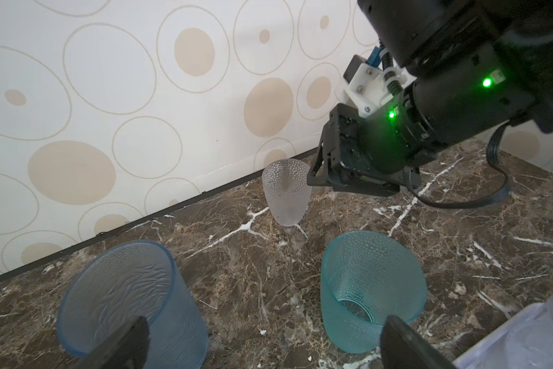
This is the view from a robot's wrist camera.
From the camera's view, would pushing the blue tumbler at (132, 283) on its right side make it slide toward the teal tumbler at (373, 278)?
no
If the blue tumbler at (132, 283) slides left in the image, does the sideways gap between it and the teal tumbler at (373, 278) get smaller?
no
